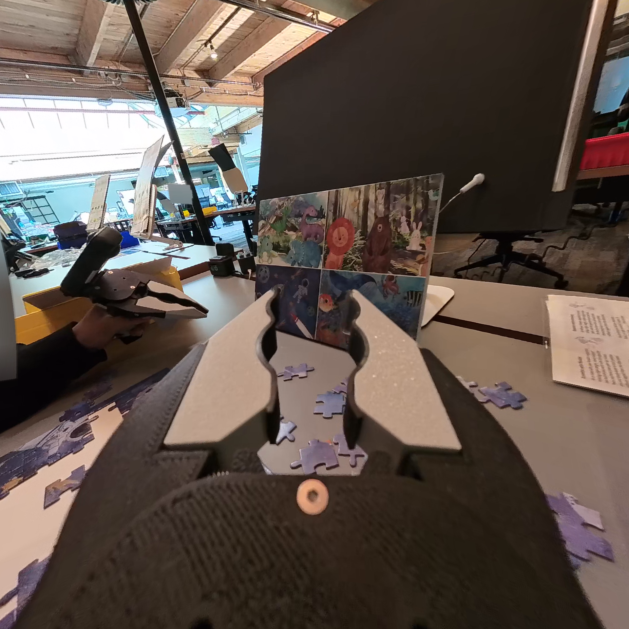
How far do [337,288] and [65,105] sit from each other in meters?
7.24

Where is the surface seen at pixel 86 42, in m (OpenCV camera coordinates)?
(-3.275, -3.905, 3.788)

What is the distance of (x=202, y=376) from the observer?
80 mm

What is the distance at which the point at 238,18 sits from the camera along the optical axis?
393.5 centimetres

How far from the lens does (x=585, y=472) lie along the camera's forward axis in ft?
0.64

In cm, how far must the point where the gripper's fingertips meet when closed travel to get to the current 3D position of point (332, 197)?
26.6

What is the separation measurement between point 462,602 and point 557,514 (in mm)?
217

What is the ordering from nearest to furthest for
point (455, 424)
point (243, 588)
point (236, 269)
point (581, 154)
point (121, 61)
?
point (243, 588)
point (455, 424)
point (581, 154)
point (236, 269)
point (121, 61)

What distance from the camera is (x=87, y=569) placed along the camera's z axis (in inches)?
1.74

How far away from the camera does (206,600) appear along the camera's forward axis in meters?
0.04

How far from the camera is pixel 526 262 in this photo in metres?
1.88

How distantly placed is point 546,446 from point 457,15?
43.6 cm

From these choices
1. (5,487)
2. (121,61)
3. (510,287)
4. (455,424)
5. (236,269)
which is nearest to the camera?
(455,424)

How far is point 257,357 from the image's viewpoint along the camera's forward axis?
0.287ft

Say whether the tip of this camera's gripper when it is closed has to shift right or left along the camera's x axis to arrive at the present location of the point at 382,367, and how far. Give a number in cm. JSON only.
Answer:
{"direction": "right", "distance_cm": 2.2}

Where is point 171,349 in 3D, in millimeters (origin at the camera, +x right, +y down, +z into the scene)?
(-252, 62, 467)

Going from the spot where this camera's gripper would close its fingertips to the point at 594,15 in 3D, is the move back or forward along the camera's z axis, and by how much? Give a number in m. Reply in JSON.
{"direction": "forward", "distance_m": 0.070}

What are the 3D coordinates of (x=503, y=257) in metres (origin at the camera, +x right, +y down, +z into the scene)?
(1.363, -0.407, 1.901)

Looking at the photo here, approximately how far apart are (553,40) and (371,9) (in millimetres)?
234

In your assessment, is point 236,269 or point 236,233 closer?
point 236,269

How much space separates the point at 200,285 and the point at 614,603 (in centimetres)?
86.2

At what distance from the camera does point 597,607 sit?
13.9 cm

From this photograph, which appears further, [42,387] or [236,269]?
[236,269]

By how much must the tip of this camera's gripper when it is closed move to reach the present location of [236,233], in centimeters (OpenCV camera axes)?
(-145.7, -149.7, 474.7)

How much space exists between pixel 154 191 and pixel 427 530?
144.2 centimetres

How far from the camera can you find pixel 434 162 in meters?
0.31

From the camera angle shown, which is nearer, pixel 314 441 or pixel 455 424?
pixel 455 424
